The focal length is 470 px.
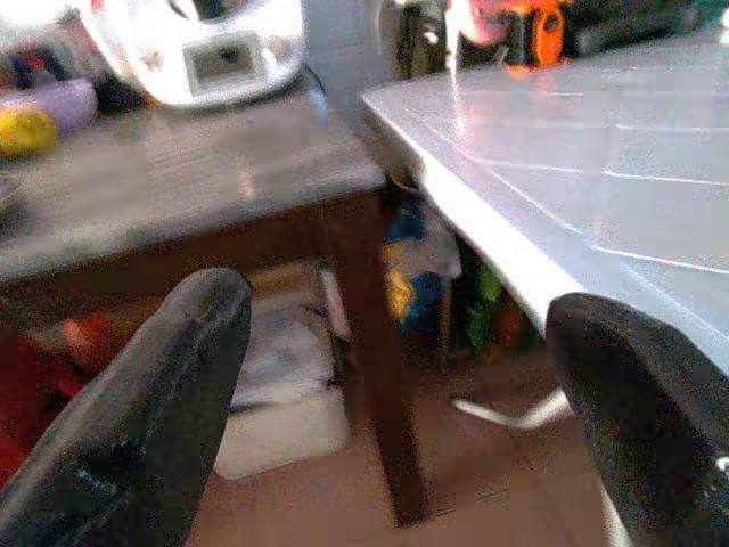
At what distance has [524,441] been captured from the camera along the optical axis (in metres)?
0.941

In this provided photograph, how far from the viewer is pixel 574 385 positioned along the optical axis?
0.092 metres

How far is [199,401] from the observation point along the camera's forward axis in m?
0.073

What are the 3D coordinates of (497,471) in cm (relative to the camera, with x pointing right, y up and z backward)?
(25.3, -39.2, -89.9)

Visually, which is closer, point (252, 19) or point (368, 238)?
point (368, 238)

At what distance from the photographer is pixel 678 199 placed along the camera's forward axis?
0.946 ft

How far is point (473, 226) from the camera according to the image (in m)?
0.355

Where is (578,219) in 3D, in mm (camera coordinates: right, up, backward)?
(132, 33, -289)

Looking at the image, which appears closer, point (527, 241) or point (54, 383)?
point (527, 241)

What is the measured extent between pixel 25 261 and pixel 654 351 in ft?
1.517

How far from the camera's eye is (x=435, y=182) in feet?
1.396

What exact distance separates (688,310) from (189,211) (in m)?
0.370

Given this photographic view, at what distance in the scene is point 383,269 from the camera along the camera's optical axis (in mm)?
509

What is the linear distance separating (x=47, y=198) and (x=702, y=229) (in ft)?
1.939

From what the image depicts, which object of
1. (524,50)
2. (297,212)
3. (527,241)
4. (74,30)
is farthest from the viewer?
(74,30)

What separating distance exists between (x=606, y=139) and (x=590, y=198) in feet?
0.379

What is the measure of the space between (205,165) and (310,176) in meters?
0.148

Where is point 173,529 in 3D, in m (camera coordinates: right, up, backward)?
(-0.029, -0.038, -0.068)

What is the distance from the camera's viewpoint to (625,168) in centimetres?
33.8

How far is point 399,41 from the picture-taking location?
3.017ft

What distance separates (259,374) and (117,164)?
45.7cm

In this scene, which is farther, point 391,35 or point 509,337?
point 509,337

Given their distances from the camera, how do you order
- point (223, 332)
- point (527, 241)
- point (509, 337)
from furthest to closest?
1. point (509, 337)
2. point (527, 241)
3. point (223, 332)
